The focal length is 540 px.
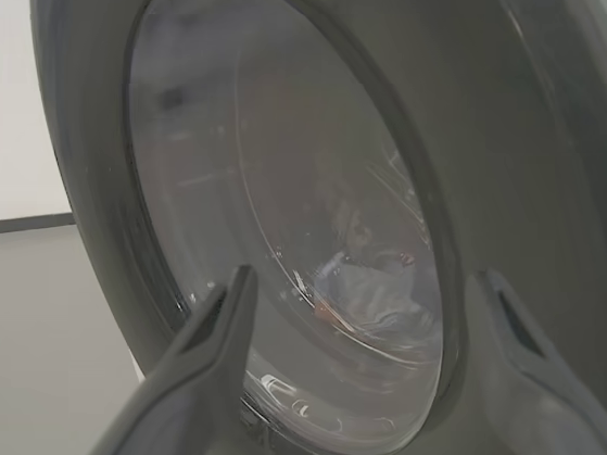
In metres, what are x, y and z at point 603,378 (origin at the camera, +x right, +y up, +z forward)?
(0.085, -0.043, 0.144)

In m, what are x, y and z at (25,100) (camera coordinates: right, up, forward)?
(-0.818, 0.374, 1.589)

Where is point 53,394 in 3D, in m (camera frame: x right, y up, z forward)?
(-0.423, -0.284, 0.940)

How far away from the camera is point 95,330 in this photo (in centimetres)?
111.6

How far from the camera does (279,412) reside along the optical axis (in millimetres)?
373

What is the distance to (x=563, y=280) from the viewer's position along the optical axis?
146 millimetres

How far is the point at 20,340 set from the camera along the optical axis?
1114mm

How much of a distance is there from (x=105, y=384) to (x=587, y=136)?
0.960 metres

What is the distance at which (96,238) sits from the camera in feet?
1.495

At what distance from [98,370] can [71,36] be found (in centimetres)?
76.8

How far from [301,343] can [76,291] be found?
1017 mm

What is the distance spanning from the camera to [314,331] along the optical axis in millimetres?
421

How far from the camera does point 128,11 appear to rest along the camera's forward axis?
318mm

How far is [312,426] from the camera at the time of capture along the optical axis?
1.155 ft

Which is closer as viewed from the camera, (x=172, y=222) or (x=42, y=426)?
(x=172, y=222)

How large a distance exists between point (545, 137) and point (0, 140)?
1802mm

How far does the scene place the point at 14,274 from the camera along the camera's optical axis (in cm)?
142.4

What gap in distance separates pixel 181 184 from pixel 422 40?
299 mm

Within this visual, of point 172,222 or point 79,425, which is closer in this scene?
point 172,222

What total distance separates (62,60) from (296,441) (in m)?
0.307
